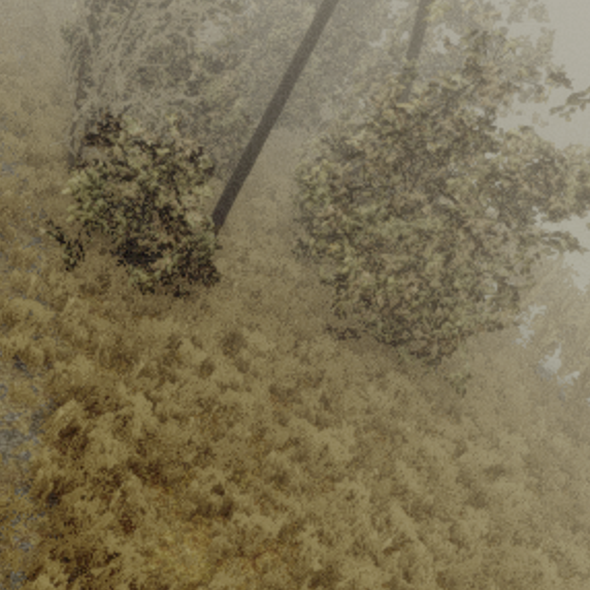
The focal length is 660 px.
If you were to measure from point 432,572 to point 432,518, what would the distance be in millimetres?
1100

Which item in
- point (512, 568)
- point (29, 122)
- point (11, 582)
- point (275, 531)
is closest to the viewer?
point (11, 582)

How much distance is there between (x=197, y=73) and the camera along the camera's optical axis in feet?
46.5

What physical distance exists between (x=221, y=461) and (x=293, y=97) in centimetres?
1299

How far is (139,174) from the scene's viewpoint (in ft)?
31.1

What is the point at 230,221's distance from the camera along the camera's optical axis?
1366cm

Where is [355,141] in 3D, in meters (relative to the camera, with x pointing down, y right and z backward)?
(-2.43, 0.94, -10.02)

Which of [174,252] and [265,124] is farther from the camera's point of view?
[265,124]

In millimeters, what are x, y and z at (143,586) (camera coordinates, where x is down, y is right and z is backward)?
(2725, -1468, -6808)

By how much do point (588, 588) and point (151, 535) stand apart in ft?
18.6

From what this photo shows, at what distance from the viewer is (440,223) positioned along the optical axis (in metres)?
10.00

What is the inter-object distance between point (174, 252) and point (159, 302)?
92cm

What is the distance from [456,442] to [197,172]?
233 inches

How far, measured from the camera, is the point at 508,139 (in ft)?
29.7

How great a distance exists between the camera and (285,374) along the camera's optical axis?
1004cm

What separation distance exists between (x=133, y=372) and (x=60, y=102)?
399 inches

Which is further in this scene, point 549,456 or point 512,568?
point 549,456

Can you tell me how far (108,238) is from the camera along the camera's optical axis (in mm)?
11078

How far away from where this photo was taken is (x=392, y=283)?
9.81m

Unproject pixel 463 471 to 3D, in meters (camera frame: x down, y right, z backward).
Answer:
(2.46, 2.43, -10.20)

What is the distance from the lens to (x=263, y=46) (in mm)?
20078

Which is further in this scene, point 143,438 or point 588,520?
point 588,520

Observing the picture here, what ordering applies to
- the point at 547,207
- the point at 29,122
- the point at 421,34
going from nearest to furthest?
the point at 547,207
the point at 421,34
the point at 29,122
